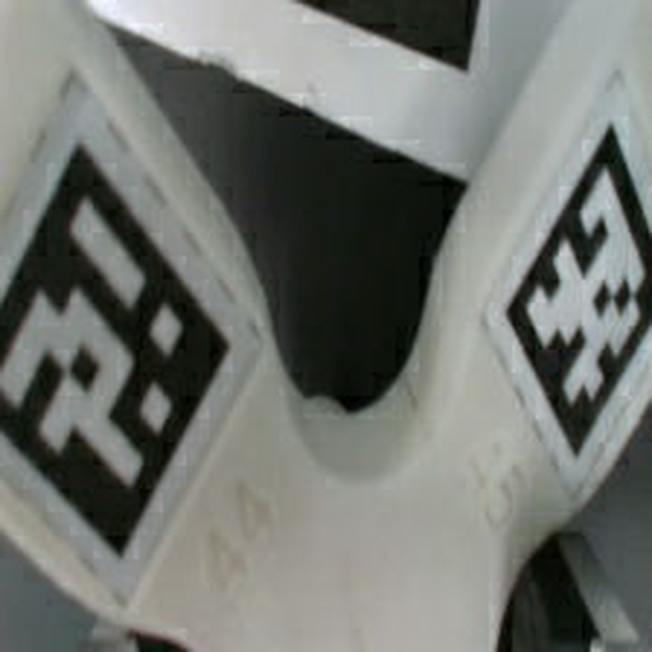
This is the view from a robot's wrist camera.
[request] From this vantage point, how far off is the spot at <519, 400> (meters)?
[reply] 0.067 meters or so.
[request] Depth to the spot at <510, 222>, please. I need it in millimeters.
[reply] 62 millimeters, roughly.
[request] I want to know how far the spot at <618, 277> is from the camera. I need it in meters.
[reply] The camera is 0.065 meters from the spot at <618, 277>.
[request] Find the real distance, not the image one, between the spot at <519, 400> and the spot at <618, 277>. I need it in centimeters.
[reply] approx 1.7 centimeters
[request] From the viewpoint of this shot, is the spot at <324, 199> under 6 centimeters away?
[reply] nope
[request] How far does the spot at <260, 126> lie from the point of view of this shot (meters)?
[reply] 0.095 meters.
